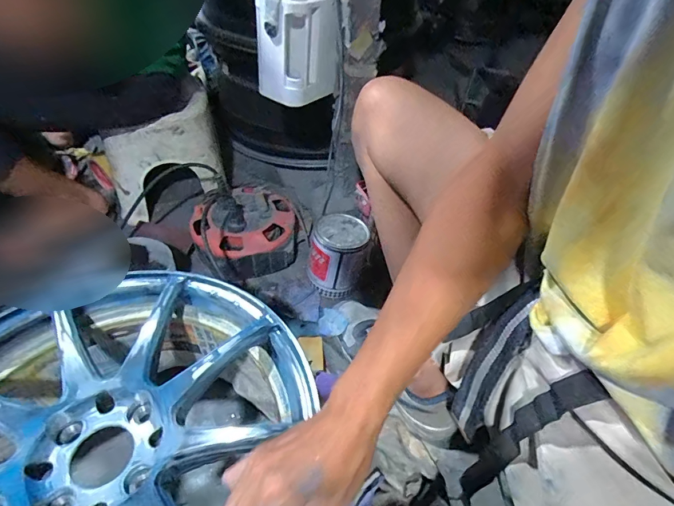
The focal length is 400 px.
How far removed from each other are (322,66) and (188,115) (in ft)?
0.95

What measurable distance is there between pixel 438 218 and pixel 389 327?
0.10 metres

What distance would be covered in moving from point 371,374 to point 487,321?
0.16 metres

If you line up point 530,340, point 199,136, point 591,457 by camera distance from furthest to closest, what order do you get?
point 199,136
point 530,340
point 591,457

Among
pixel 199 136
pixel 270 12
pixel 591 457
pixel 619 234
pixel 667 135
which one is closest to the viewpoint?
pixel 667 135

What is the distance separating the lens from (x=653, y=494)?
9.94 inches

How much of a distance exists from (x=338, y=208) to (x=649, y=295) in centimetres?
64.8

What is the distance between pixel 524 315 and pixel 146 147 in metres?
0.72

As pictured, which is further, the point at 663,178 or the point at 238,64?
the point at 238,64

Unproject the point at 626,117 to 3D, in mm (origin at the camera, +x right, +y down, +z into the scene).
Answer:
(163, -76, 224)

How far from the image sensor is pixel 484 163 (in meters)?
0.33

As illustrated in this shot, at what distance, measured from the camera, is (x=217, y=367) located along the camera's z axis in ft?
1.44

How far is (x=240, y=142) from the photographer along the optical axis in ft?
3.58

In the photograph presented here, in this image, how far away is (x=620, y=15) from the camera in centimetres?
21.3

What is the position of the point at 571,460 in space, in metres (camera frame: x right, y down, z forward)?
(0.180, 0.159, 0.306)

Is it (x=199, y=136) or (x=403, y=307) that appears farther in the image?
(x=199, y=136)

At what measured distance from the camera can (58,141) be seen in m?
0.94

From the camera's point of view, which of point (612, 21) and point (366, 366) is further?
point (366, 366)

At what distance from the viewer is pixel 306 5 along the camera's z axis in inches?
23.22

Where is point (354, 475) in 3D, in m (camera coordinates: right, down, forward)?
(0.013, 0.170, 0.304)

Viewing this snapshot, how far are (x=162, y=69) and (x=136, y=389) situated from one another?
0.54 metres

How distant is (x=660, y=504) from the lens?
24.6 cm

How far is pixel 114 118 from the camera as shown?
712 mm
